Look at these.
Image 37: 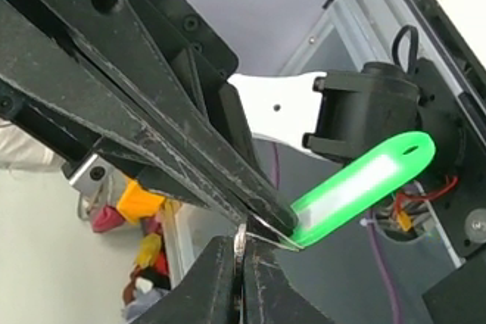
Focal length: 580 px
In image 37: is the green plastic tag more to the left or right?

Right

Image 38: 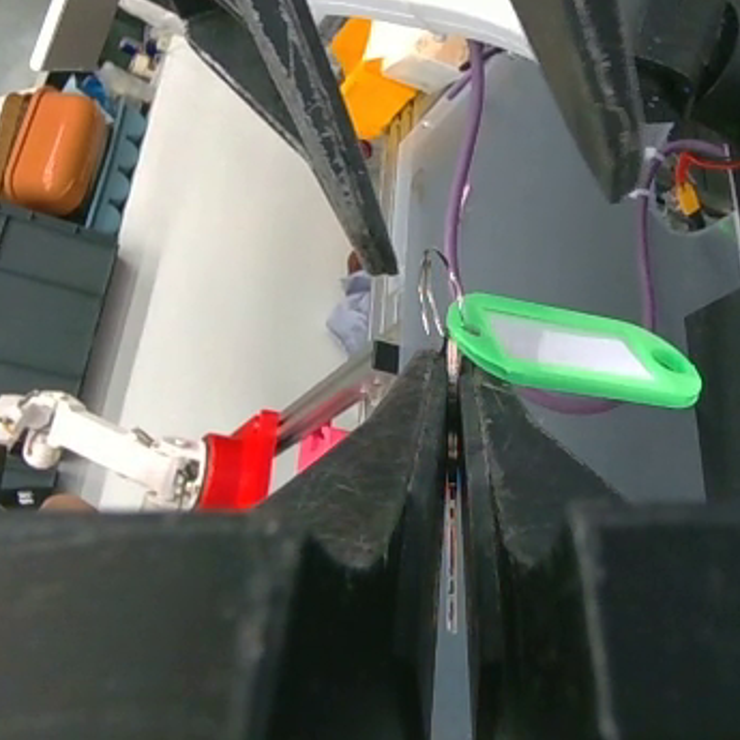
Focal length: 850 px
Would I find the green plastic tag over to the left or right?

Right

